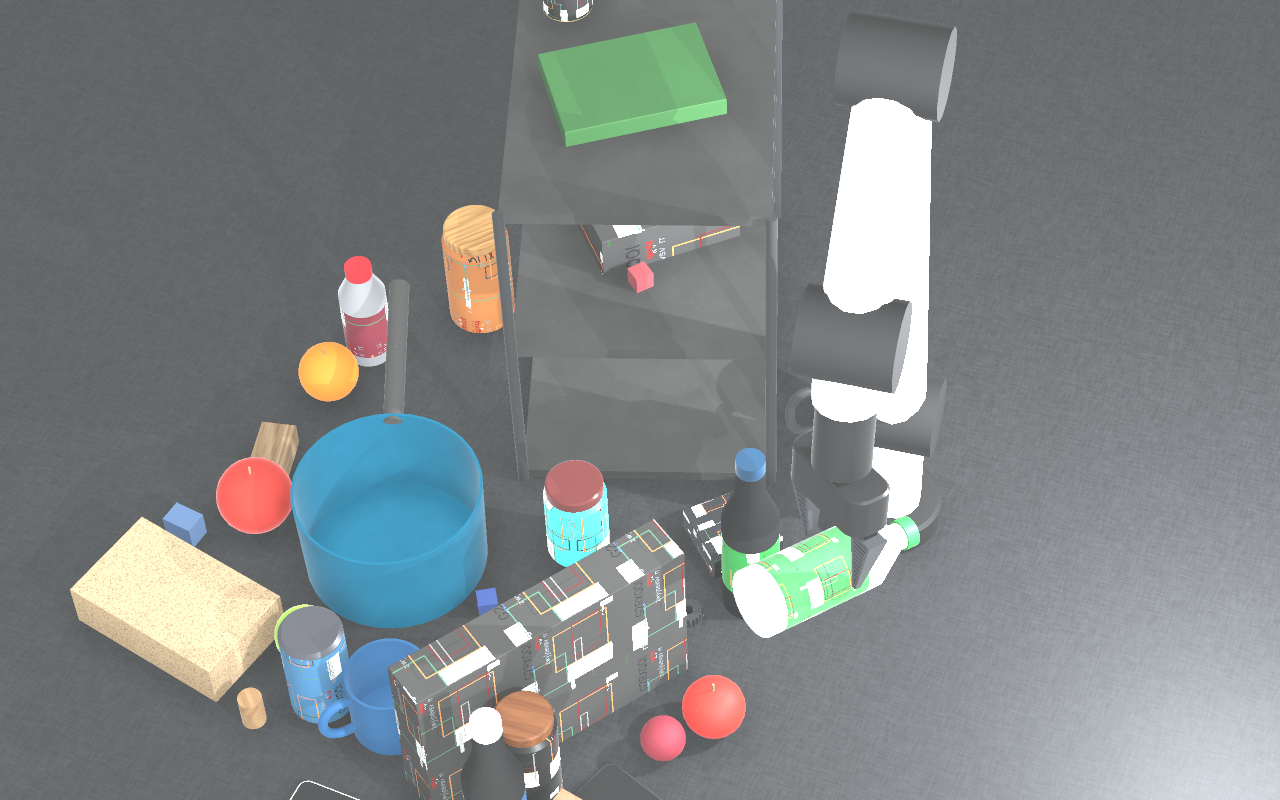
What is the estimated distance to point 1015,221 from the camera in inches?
135.57

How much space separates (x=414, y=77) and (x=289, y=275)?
34.8 centimetres

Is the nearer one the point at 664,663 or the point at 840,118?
the point at 664,663

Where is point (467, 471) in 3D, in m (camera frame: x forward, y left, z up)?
(3.140, 0.183, -0.076)

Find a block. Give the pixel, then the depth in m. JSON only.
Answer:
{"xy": [185, 524], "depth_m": 3.158}

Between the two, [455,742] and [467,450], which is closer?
[455,742]

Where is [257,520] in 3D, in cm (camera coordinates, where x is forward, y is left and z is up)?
(313.9, 40.5, -12.8)

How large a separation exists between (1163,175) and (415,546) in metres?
1.005

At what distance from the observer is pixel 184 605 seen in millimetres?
3058

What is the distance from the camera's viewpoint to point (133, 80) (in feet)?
11.945

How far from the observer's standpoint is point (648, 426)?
324.7 centimetres

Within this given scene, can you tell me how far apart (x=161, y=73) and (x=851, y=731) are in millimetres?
1267

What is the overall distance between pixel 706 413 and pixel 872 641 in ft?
1.127

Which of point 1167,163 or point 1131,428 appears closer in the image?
point 1131,428

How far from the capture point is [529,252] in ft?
10.316

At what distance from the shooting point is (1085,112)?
3554 mm

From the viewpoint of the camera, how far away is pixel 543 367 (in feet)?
10.846

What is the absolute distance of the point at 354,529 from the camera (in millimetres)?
3180

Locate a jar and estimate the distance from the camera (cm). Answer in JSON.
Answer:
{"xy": [473, 269], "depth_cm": 326.9}
